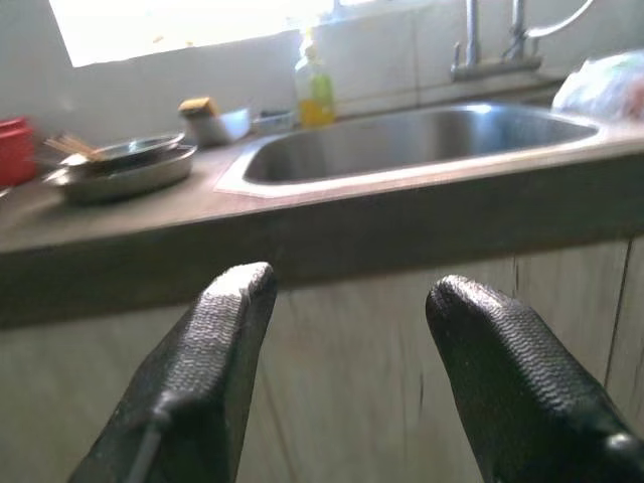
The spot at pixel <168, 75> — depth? 33.8 inches
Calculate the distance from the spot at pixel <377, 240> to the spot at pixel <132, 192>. 12.2 inches
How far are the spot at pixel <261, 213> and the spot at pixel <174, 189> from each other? 7.5 inches
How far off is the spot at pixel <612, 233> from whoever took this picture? 15.4 inches
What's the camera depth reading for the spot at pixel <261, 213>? 14.4 inches
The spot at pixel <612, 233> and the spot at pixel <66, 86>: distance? 39.6 inches
